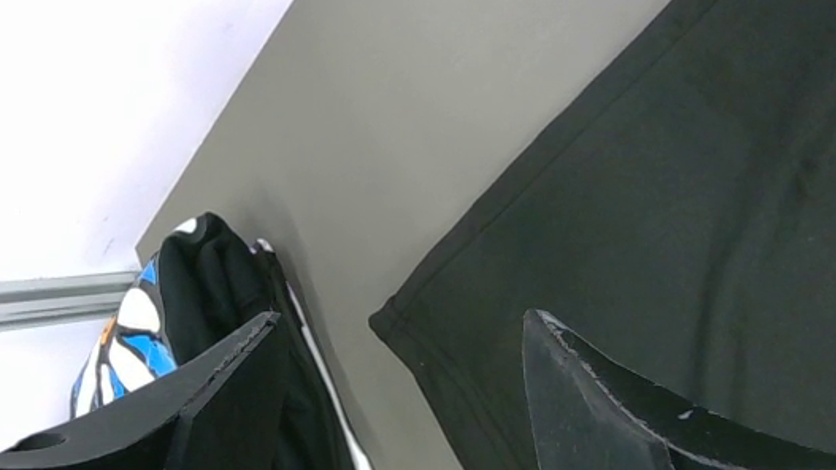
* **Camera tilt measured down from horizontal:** 50 deg
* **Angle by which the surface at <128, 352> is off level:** 11 deg
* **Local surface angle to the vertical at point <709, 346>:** 90 deg
